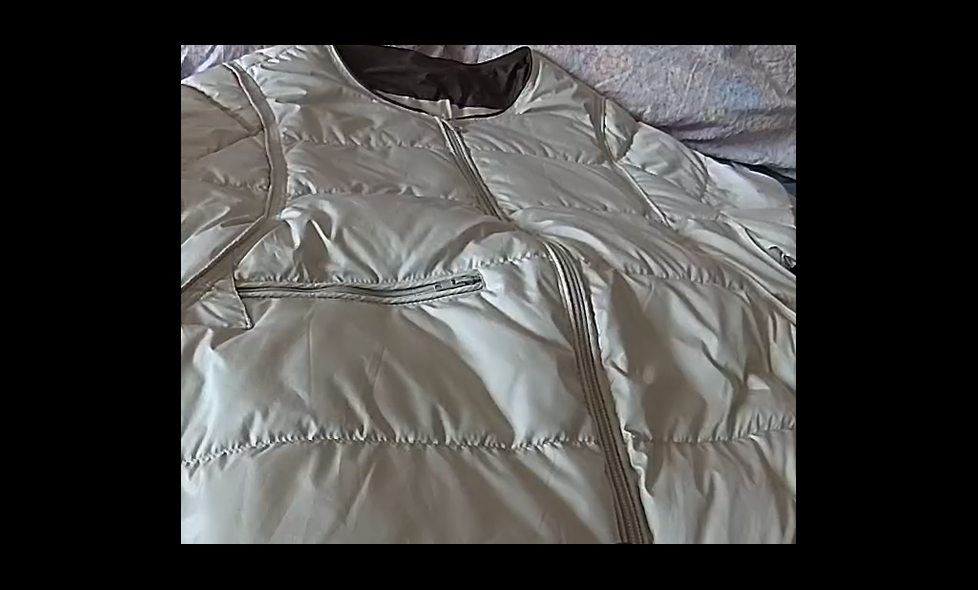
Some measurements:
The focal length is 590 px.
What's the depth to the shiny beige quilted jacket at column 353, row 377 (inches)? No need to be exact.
9
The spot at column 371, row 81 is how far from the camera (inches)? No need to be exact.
20
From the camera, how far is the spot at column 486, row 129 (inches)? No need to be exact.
20
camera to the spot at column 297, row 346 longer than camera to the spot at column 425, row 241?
No
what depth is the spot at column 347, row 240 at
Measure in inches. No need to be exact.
12
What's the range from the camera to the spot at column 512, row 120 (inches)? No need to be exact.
20
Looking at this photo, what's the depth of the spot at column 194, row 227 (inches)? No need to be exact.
11
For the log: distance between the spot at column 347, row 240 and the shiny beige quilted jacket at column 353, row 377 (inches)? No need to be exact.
4
